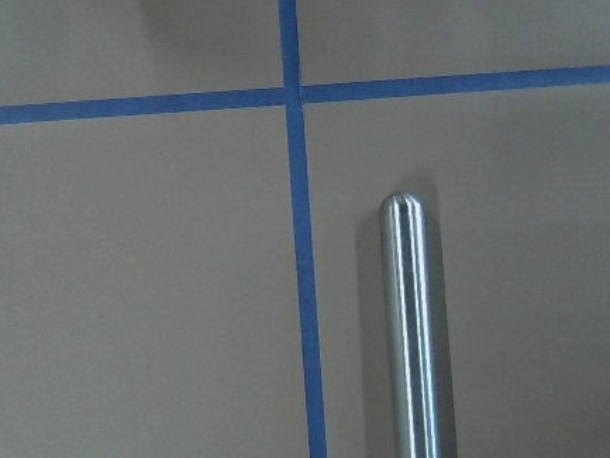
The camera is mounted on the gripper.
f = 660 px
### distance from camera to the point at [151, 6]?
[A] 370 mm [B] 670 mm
A

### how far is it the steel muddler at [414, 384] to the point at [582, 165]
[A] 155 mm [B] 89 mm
A

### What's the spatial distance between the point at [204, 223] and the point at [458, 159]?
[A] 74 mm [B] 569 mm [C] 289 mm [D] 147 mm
D

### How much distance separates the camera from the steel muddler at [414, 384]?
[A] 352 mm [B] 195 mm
A

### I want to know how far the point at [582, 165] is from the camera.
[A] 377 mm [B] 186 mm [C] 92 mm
A

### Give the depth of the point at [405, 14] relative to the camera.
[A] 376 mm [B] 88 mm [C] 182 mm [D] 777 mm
A

